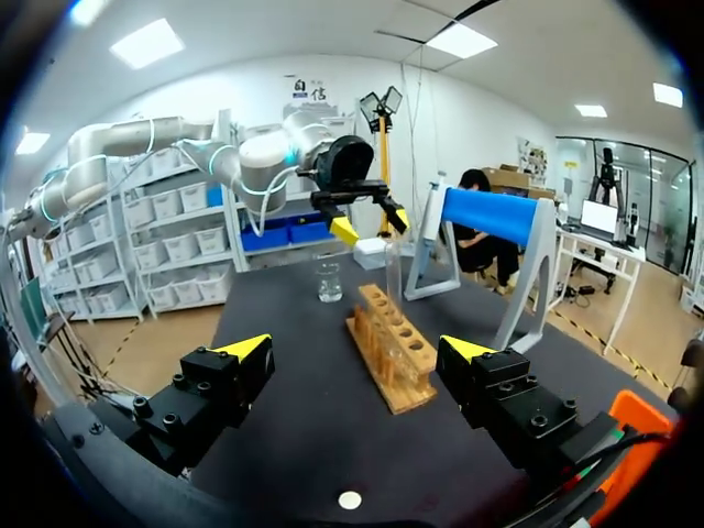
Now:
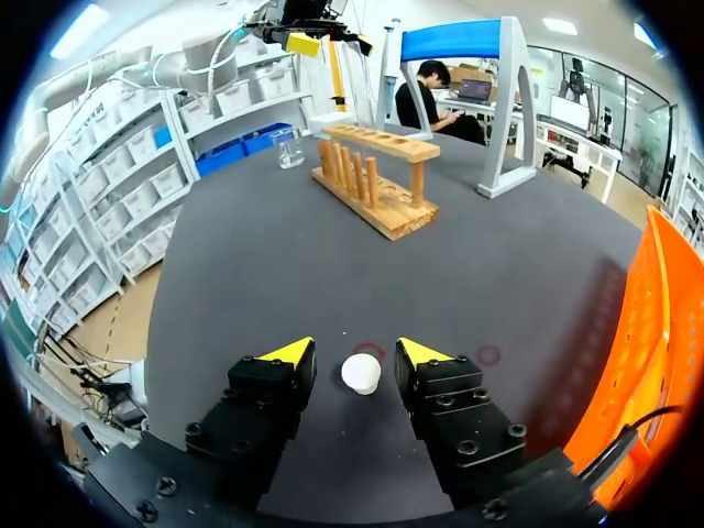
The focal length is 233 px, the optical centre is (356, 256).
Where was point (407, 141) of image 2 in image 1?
[422, 346]
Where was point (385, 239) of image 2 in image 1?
[389, 412]
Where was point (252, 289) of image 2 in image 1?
[285, 427]
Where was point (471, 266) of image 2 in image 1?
[444, 445]
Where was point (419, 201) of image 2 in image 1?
[424, 386]
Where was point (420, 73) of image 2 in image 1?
[462, 184]
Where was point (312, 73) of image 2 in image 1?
hidden
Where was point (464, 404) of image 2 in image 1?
on the gripper
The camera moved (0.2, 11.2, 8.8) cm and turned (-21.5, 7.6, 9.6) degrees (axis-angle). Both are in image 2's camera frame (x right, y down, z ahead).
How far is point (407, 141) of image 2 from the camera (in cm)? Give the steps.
In image 1: (422, 346)
Lens distortion: too large to triangulate
Depth ≈ 22.0 cm
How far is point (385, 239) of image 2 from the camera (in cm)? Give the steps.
In image 1: (389, 412)
Lens distortion: too large to triangulate
Depth ≈ 23.8 cm
